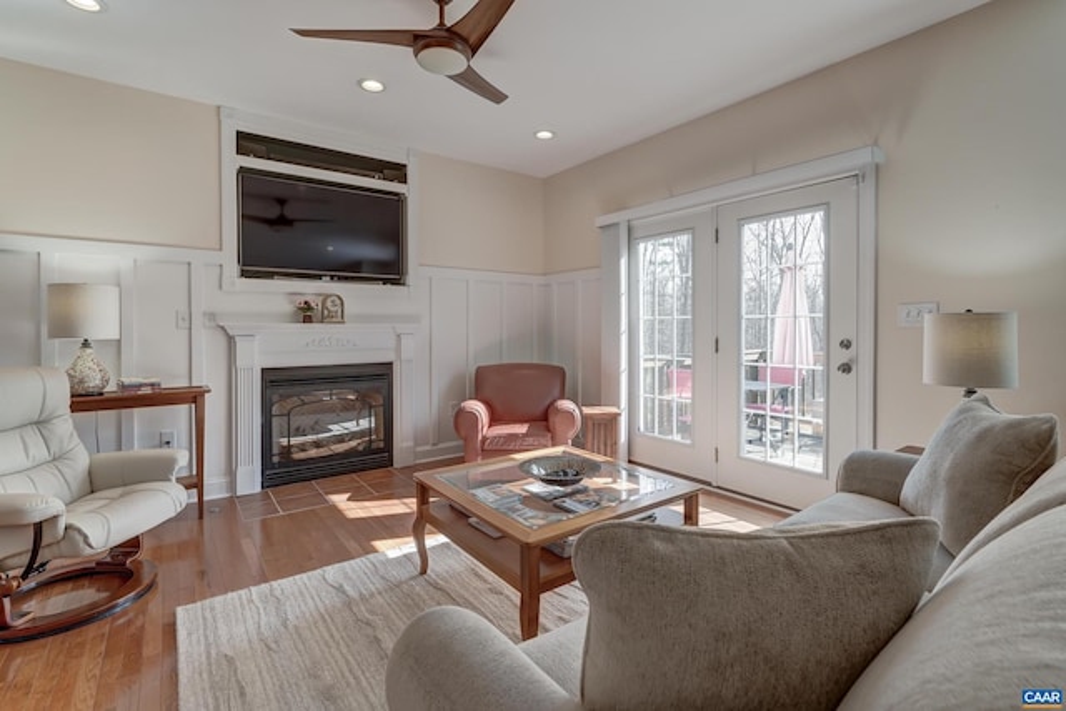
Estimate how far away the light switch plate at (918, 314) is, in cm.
266.1
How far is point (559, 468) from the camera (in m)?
2.221
